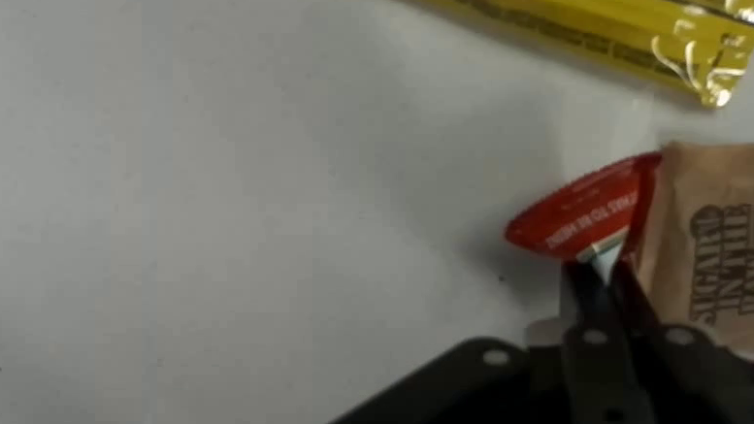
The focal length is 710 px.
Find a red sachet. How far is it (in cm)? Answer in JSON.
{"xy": [579, 214], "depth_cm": 15.8}
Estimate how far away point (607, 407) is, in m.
0.10
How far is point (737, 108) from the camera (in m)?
0.17
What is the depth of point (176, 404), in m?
0.20
